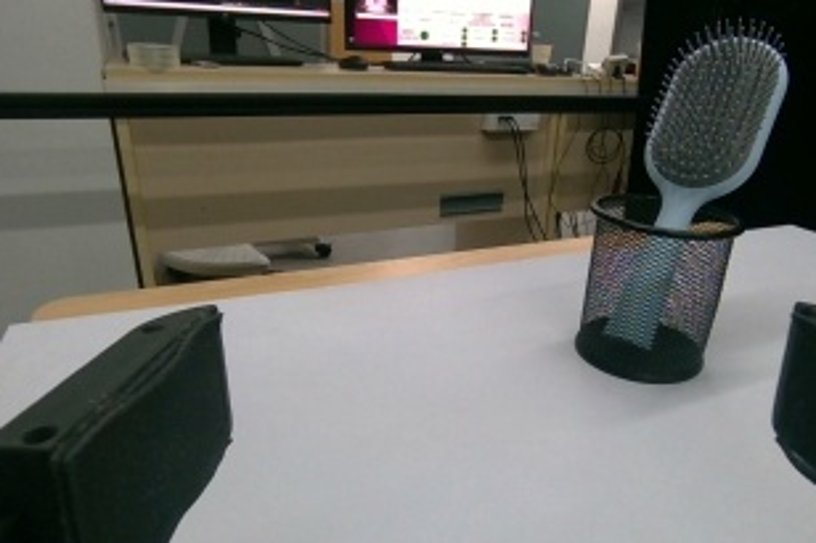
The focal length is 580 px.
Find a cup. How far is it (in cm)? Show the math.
Position in the image: (642, 252)
Edges: (590, 279), (715, 301)
Size in pixels = sqrt((715 - 590)^2 + (301 - 279)^2) = 127 px
Actual size: about 7.3 cm
Distance = focal length * actual size / size in pixels = 580 * 7.3 / 127 = 33.3 cm
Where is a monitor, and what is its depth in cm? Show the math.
Position in the image: (427, 14)
Edges: (345, 17), (531, 17)
Size in pixels = 531 - 345 = 186 px
Actual size: about 59.0 cm
Distance = focal length * actual size / size in pixels = 580 * 59.0 / 186 = 184.0 cm
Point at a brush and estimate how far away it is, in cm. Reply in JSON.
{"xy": [727, 80], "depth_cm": 36.0}
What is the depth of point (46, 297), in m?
1.271
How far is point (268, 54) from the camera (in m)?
1.900
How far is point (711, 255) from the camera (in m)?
0.322
